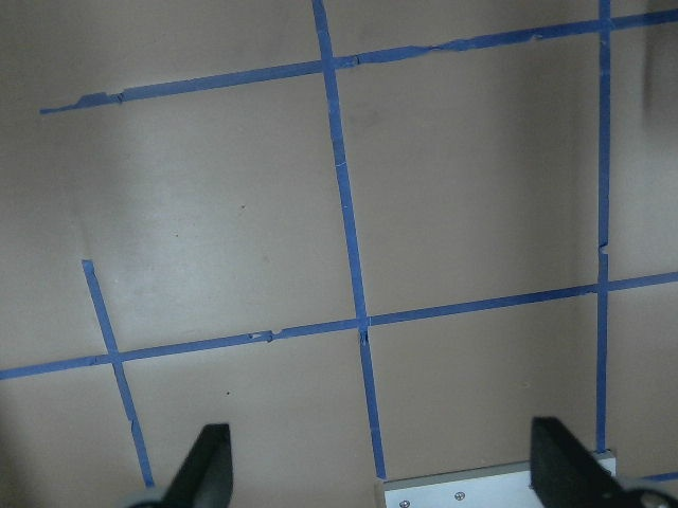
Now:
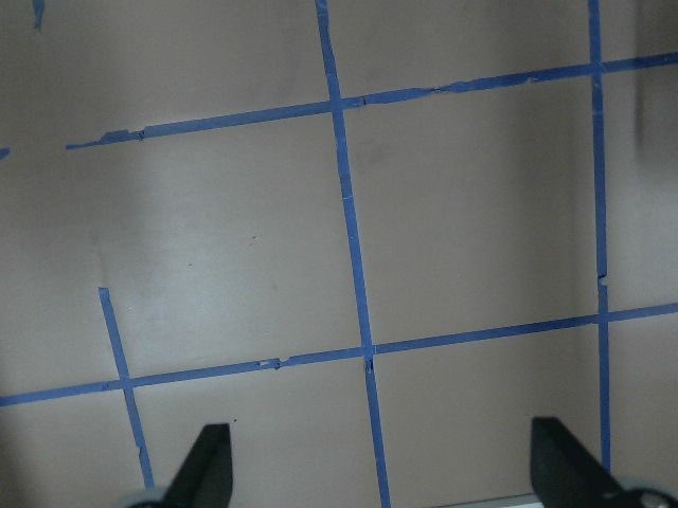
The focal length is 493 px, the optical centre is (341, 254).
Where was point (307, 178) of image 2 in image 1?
[298, 144]
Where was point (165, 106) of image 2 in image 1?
[145, 66]
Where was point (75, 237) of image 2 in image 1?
[55, 208]
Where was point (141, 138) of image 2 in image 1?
[120, 101]
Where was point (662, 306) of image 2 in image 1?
[663, 275]
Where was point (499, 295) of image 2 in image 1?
[497, 265]
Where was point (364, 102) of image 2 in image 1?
[358, 61]
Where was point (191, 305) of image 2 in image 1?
[179, 277]
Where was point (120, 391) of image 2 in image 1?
[109, 365]
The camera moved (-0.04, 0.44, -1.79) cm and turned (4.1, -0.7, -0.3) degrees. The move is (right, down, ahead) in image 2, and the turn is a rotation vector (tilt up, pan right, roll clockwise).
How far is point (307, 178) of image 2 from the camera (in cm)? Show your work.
In image 1: (298, 144)
Lens distortion: small
Corrected for the turn = (298, 144) rotated by (-4.1, 0.7, 0.3) degrees = (305, 180)
Parallax in x = 305 - 307 = -2 px, too small to triangulate
Depth: about 46.3 cm
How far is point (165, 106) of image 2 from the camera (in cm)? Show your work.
In image 1: (145, 66)
Lens distortion: small
Corrected for the turn = (145, 66) rotated by (-4.1, 0.7, 0.3) degrees = (157, 105)
Parallax in x = 157 - 165 = -8 px, too small to triangulate
Depth: about 44.7 cm
